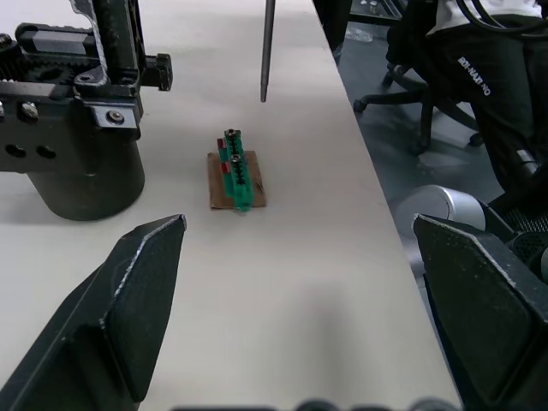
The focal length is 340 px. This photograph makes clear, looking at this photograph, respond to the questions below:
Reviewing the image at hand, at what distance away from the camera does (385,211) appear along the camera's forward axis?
0.17 metres

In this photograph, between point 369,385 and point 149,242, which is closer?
point 149,242

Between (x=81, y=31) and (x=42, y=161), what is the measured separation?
57 millimetres

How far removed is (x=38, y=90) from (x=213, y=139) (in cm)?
10.0

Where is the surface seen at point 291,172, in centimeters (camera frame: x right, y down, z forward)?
(1.1, -1.7, 18.7)

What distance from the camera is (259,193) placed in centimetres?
17.3

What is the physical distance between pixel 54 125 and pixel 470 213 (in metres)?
0.36

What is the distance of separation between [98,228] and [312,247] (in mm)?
99

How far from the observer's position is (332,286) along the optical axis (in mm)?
144

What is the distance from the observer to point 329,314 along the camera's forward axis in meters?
0.14

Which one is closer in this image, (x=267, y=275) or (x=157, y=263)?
(x=157, y=263)

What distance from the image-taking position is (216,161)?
0.19 meters

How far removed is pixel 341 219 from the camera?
0.554 feet

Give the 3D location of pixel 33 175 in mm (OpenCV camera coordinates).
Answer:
(-96, -11, 135)

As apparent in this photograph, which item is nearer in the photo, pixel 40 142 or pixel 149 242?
pixel 149 242

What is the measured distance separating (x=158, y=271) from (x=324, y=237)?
3.82 inches

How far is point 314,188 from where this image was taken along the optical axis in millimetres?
181

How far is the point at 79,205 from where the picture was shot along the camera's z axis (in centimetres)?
14.6

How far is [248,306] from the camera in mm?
135

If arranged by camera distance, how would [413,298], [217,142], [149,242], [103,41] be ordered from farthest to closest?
[217,142] > [413,298] > [103,41] > [149,242]

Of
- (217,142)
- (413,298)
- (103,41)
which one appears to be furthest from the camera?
(217,142)

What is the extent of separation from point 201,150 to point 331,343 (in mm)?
123

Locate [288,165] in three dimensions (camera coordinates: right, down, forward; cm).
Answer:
(0.9, -2.1, 19.0)
